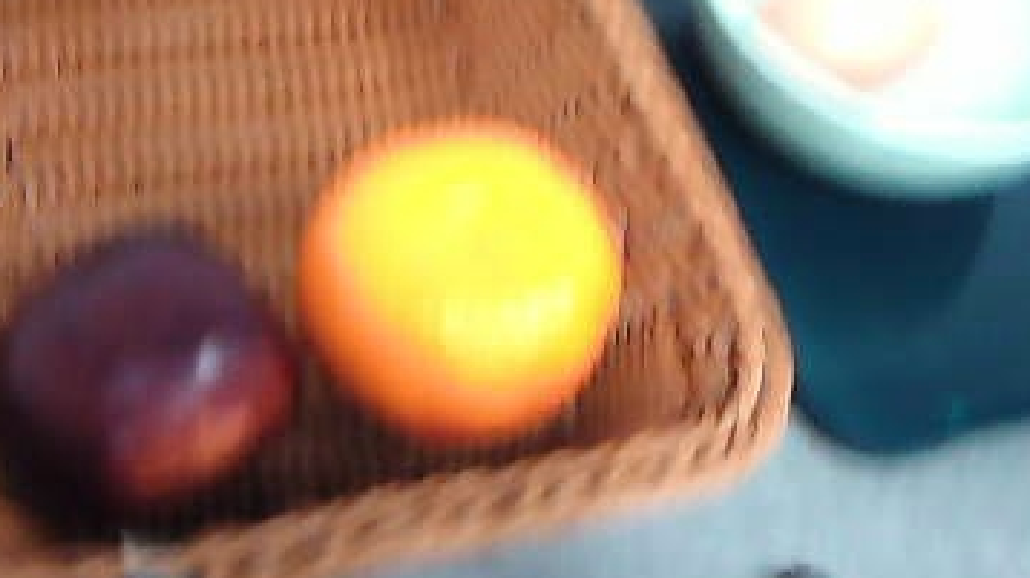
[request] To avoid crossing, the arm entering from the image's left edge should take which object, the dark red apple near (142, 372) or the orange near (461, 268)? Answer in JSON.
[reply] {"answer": "the dark red apple"}
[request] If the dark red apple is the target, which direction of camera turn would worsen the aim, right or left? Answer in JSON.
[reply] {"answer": "right"}
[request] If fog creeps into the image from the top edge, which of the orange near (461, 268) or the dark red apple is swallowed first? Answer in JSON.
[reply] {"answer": "the orange"}
